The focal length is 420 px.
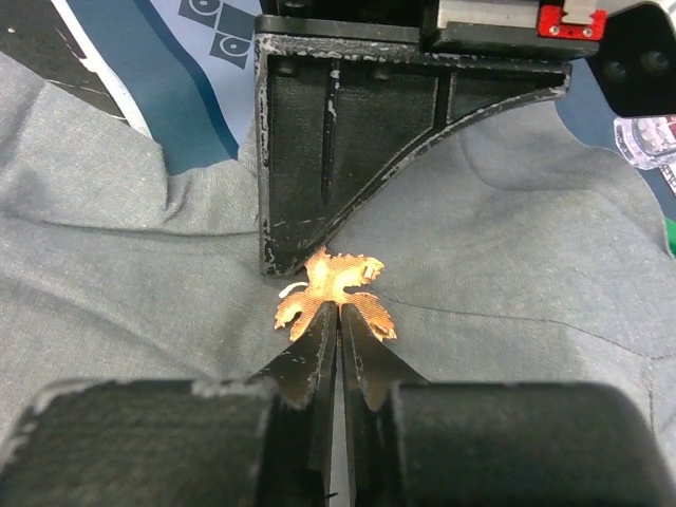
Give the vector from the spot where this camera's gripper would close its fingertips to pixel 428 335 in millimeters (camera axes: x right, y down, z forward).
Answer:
(36, 11, 15)

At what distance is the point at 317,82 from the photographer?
129mm

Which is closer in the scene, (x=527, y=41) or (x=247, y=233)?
(x=527, y=41)

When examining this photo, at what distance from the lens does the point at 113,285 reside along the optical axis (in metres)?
0.13

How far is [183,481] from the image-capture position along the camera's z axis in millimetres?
29

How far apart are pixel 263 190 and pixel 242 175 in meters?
0.03

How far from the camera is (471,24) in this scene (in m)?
0.11

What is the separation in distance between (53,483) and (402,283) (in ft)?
0.53

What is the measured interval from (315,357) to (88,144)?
4.59 inches

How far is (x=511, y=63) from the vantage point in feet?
0.41

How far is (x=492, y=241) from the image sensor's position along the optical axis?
0.579 ft

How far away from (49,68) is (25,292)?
8.2 cm

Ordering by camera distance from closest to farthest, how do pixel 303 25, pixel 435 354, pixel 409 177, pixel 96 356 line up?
pixel 303 25, pixel 96 356, pixel 435 354, pixel 409 177

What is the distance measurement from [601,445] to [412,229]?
0.17 metres

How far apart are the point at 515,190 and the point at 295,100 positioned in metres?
0.13

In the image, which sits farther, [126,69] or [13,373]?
[126,69]

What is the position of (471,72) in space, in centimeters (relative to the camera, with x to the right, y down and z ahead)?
(4.0, -5.8, 12.8)

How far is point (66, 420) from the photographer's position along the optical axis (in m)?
0.03

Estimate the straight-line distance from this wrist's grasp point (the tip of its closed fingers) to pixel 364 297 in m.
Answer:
0.02

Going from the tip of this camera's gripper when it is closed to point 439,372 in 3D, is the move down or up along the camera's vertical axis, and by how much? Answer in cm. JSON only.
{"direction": "down", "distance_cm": 2.4}

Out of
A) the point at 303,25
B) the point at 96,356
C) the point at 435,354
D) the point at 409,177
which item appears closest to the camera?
the point at 303,25

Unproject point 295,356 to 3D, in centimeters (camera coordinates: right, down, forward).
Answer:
(-1.1, 2.3, 9.5)

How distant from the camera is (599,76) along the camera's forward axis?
16.5 cm

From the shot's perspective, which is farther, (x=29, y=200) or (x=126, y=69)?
(x=126, y=69)

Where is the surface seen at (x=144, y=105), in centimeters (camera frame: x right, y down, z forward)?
(-7.5, -5.8, 15.5)

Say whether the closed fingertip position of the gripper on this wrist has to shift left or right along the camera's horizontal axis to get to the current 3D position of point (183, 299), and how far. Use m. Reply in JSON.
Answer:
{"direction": "left", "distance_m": 0.054}

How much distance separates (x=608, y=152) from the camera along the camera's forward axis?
188mm
